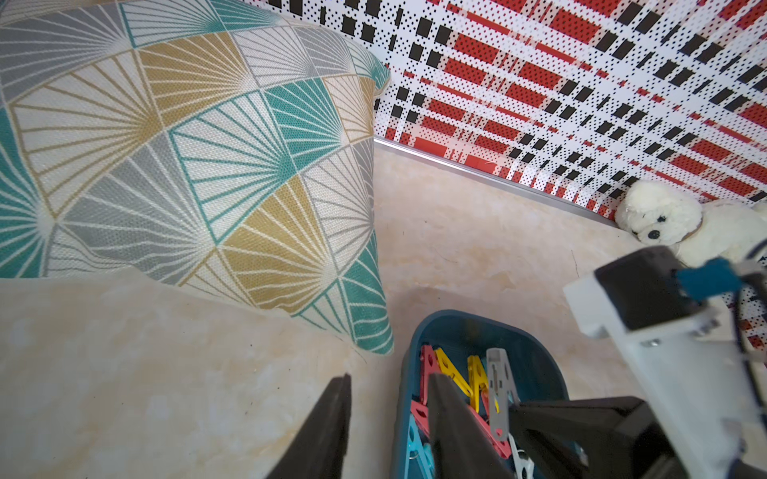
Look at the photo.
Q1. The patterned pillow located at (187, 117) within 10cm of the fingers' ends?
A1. No.

